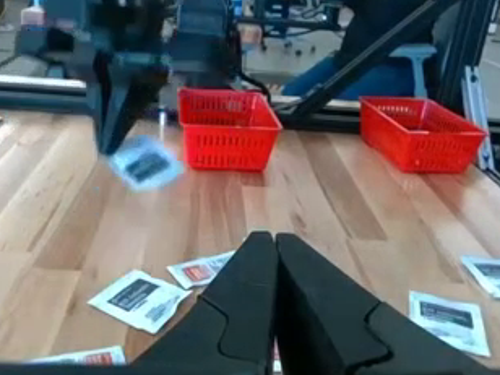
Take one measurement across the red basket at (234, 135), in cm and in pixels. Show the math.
Actual size ~ 10.6 cm
Edges: (184, 128), (278, 132)
Size in pixels = sqrt((278 - 184)**2 + (132 - 128)**2) = 94 px
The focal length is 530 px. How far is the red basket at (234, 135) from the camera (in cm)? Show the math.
Distance = focal length * actual size / size in pixels = 530 * 10.6 / 94 = 59.8 cm
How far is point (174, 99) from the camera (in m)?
0.743
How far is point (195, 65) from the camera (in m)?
0.711
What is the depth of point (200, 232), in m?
0.479
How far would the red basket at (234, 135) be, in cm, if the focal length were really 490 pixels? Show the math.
Distance = focal length * actual size / size in pixels = 490 * 10.6 / 94 = 55.3 cm
